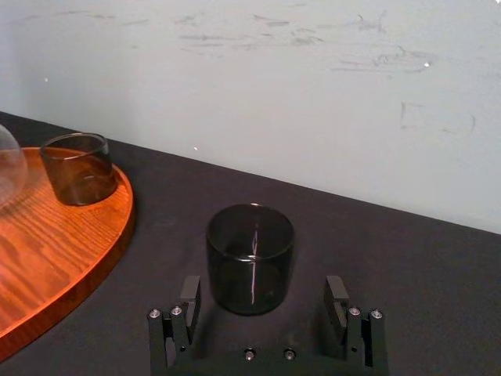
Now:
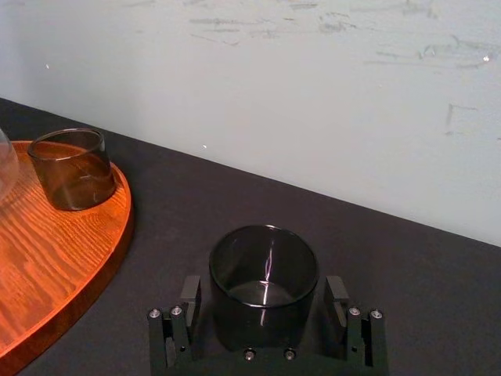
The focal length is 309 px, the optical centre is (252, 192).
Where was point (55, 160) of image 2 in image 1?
[64, 159]
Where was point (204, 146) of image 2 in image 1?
[195, 148]
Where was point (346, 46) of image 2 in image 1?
[315, 56]
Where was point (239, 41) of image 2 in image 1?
[224, 53]
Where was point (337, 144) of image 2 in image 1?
[312, 141]
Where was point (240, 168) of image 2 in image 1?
[228, 167]
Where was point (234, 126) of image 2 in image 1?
[221, 129]
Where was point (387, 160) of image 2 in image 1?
[355, 152]
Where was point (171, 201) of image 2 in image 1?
[168, 196]
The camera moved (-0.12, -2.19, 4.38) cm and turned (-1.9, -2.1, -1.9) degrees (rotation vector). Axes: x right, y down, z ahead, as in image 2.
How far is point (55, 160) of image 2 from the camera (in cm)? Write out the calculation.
In image 1: (64, 159)
Lens distortion: small
With the camera's turn undone = (64, 159) rotated by (1.9, 2.1, 1.9) degrees = (80, 143)
Shift in x = 80 - 55 = 25 px
Pixels from centre = 80 - 252 = -172 px
Depth = (focal length · move right - pixels from centre · move ahead) / shift = (309 · (-0.12) - (-172) · 4.38) / 25 = (-37.08 - (-753.36)) / 25 = 716.28 / 25 = 28.7 cm
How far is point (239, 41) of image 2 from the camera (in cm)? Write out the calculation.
In image 1: (224, 53)
Lens distortion: small
With the camera's turn undone = (224, 53) rotated by (1.9, 2.1, 1.9) degrees = (240, 40)
Shift in x = 240 - 239 = 1 px, too small to triangulate
Depth ≈ 32.5 cm
